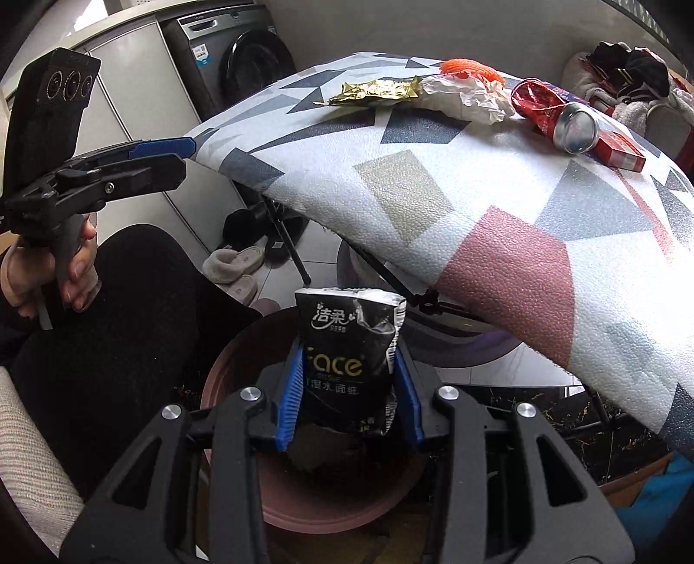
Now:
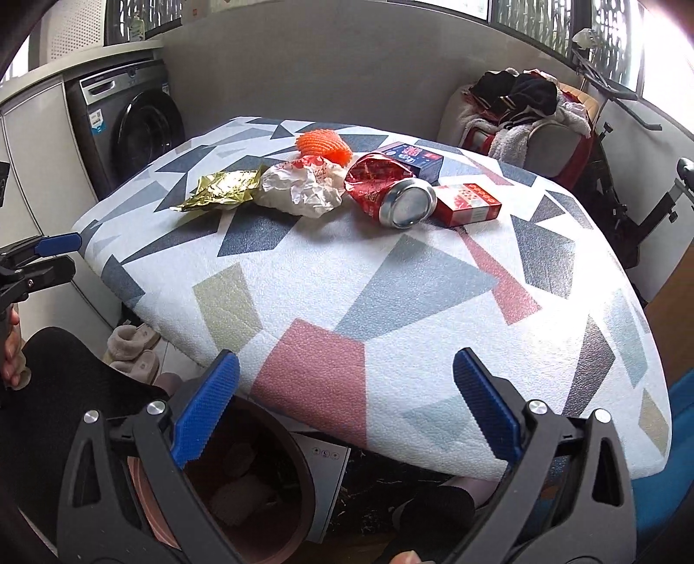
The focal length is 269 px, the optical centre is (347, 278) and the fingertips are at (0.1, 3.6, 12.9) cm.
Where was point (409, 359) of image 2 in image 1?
[605, 270]
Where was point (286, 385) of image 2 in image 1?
[487, 274]
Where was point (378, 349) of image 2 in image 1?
[578, 253]
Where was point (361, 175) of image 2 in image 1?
[526, 96]
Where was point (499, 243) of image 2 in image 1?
[647, 193]
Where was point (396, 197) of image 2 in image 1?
[569, 118]
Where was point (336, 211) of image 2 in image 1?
[505, 124]
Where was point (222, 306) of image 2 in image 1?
[396, 184]
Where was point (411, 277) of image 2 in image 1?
[589, 197]
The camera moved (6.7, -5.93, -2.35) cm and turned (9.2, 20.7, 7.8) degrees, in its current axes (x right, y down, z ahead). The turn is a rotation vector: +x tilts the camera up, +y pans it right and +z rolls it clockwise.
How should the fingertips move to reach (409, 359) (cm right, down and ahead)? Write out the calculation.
Match in image 1: (605, 270)
Lens distortion: too large to triangulate
Depth by eye ≈ 18.0 cm
Right of the camera ≈ 4.4 cm
Down from the camera ≈ 5.7 cm
Offset = (right, down, depth) − fingertips = (4.4, 5.7, 18.0) − (0.1, 3.6, 12.9) = (4.3, 2.1, 5.1) cm
Is that point where the fingertips would close? no
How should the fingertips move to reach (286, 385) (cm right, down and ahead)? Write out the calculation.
Match in image 1: (487, 274)
Lens distortion: too large to triangulate
Depth by eye ≈ 17.0 cm
Right of the camera ≈ -4.2 cm
Down from the camera ≈ 7.3 cm
Offset = (right, down, depth) − fingertips = (-4.2, 7.3, 17.0) − (0.1, 3.6, 12.9) = (-4.3, 3.7, 4.1) cm
Is that point where the fingertips would close? no
